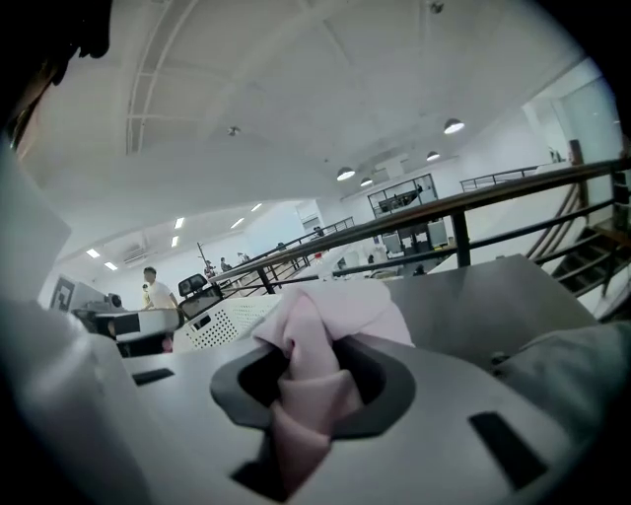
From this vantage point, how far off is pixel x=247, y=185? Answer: Somewhere near 117.8in.
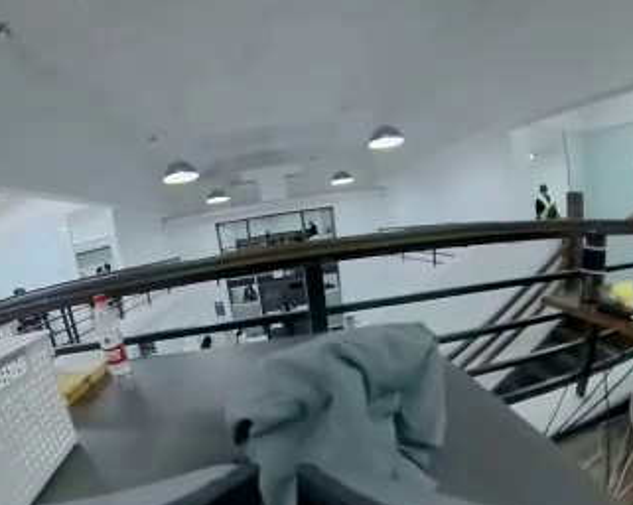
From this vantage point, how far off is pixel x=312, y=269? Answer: Somewhere near 38.7in.
